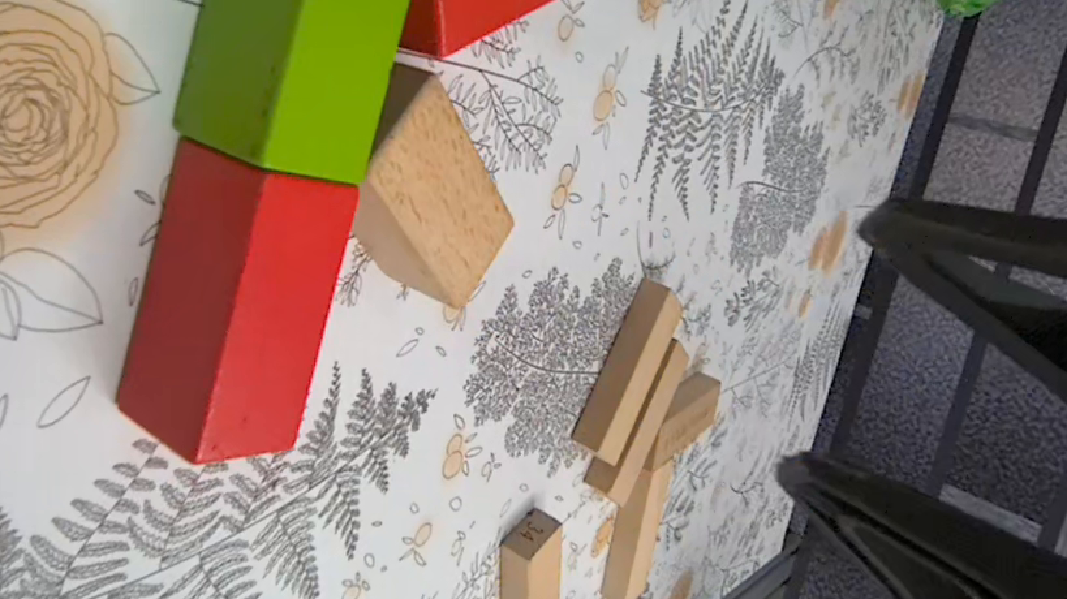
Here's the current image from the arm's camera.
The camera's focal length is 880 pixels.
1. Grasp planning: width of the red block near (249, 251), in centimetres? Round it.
about 4 cm
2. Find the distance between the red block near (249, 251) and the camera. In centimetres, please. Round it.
about 17 cm
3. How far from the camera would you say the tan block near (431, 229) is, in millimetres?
about 215 mm
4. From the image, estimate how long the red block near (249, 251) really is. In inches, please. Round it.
about 2 in
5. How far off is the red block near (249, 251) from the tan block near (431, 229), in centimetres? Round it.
about 6 cm
